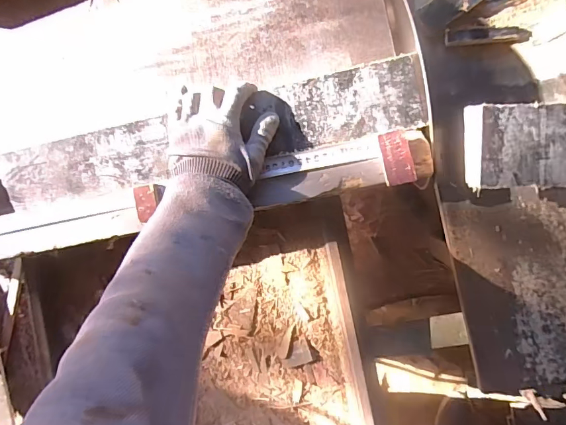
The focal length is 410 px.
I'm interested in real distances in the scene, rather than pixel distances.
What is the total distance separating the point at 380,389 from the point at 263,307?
796mm

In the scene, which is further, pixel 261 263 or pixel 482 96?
pixel 261 263

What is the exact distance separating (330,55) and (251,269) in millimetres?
321

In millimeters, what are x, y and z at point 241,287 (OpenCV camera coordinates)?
(-62, 111, 618)

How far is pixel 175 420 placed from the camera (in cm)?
27.6

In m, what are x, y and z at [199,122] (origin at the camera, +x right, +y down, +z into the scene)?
(-0.095, -0.103, 0.460)

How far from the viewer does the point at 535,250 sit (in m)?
0.51

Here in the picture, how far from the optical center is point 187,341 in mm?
320

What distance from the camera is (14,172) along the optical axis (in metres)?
0.55

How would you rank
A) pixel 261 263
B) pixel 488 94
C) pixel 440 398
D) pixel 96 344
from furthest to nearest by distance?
pixel 440 398 → pixel 261 263 → pixel 488 94 → pixel 96 344

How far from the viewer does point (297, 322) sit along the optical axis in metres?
0.60

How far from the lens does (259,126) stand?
0.47 metres

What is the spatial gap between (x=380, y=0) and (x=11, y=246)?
587mm

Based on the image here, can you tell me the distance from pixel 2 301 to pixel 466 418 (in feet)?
4.75

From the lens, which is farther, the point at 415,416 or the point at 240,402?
the point at 415,416

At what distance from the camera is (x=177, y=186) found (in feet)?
1.43

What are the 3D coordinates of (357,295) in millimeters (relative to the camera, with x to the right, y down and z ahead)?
(171, 191, 967)

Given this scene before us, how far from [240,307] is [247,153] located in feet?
0.87

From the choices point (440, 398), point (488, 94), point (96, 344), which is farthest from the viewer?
point (440, 398)

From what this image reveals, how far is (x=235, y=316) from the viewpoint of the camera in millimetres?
621

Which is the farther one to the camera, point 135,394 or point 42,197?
point 42,197

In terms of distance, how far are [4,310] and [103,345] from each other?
4.270ft

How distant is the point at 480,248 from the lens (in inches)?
20.25
